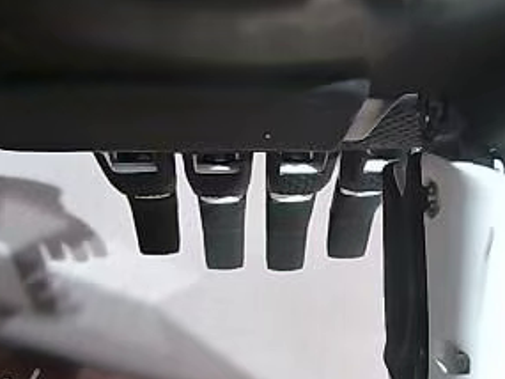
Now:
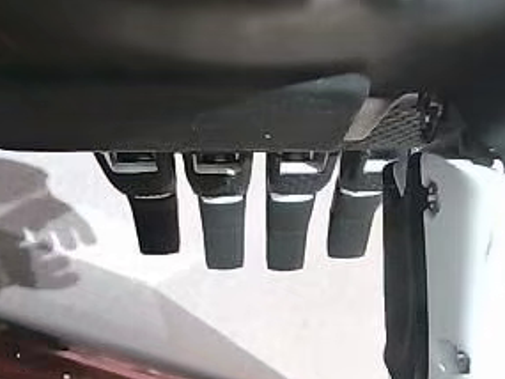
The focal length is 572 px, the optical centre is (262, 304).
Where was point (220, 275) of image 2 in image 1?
[220, 284]
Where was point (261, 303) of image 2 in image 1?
[260, 320]
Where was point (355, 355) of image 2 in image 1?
[357, 371]
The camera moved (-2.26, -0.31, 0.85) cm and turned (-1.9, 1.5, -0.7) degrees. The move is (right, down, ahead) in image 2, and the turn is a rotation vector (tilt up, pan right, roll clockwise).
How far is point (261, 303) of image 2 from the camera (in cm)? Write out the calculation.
In image 1: (260, 320)
Lens distortion: small
Corrected for the turn = (260, 320) rotated by (1.9, -1.5, 0.7) degrees = (245, 301)
Shift in x = 245 - 261 = -16 px
Pixels from centre = 245 - 262 = -17 px
Depth = (focal length × move right - pixels from centre × move ahead) / shift = (572 × (-2.26) - (-17) × 0.85) / (-16) = (-1292.72 - (-14.45)) / (-16) = -1278.27 / (-16) = 79.9 cm
